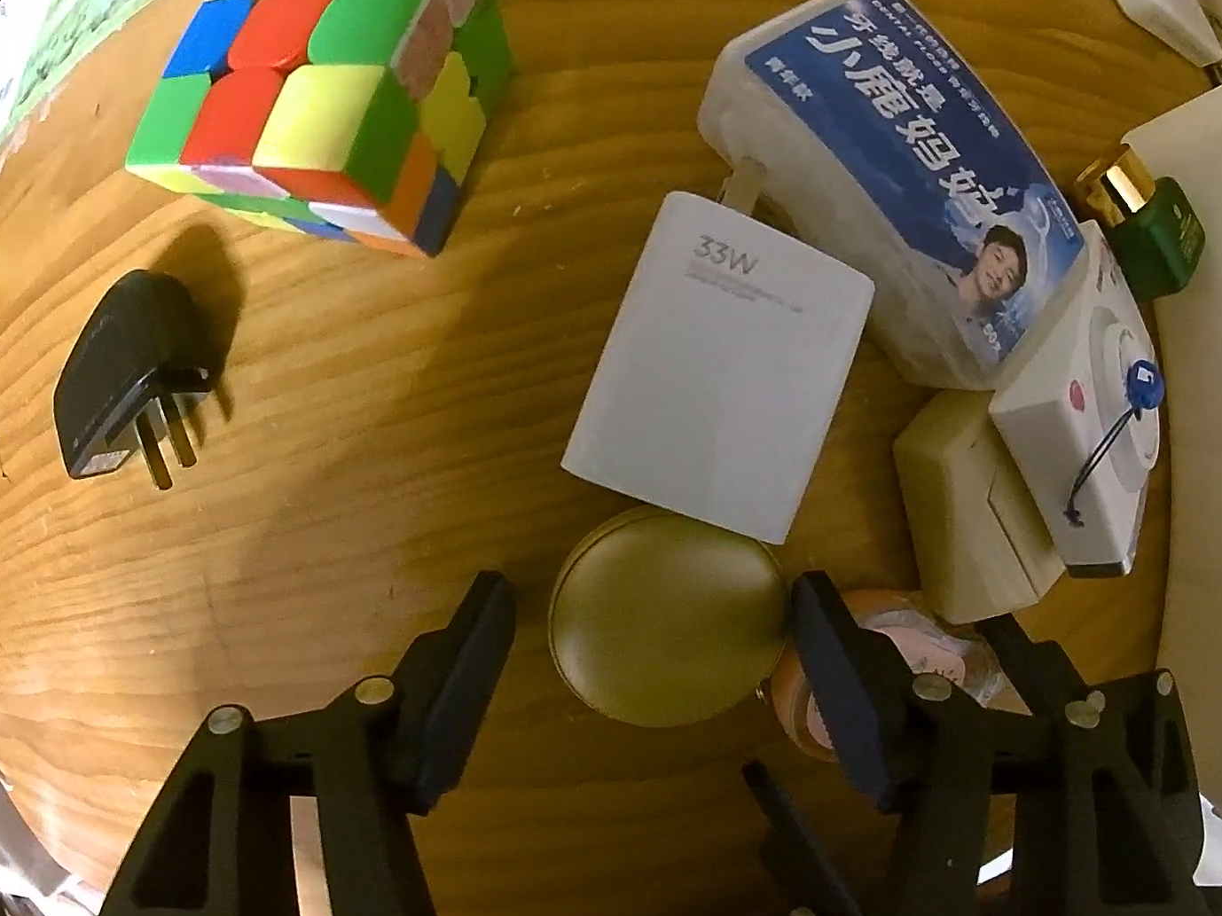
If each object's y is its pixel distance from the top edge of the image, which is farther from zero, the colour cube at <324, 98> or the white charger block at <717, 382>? the white charger block
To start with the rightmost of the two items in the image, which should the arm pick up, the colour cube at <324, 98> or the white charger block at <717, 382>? the white charger block
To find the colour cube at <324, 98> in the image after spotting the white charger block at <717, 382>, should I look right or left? left
